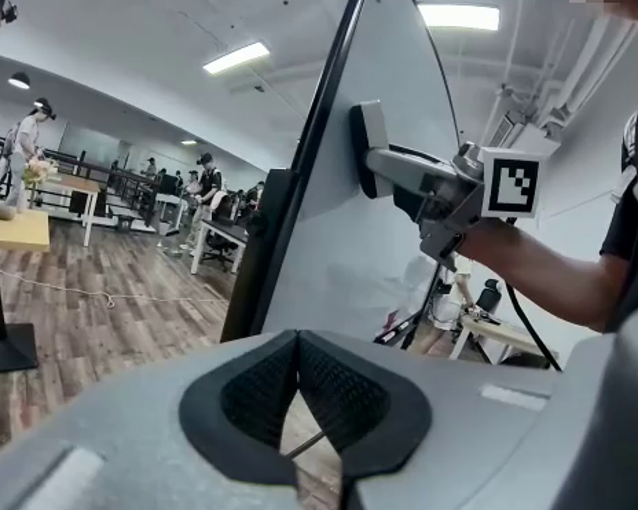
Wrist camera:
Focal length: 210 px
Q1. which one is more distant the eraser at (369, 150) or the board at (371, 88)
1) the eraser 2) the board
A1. 2) the board

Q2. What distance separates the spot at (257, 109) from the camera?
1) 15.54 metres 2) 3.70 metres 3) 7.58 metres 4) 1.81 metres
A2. 2) 3.70 metres

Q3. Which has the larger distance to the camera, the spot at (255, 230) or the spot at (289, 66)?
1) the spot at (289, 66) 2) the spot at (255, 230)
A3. 1) the spot at (289, 66)

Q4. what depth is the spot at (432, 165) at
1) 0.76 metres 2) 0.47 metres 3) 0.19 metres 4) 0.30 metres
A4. 3) 0.19 metres

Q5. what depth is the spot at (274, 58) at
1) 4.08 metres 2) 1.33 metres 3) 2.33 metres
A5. 3) 2.33 metres

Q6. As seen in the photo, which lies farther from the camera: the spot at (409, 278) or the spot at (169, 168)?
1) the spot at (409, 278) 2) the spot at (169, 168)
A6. 2) the spot at (169, 168)

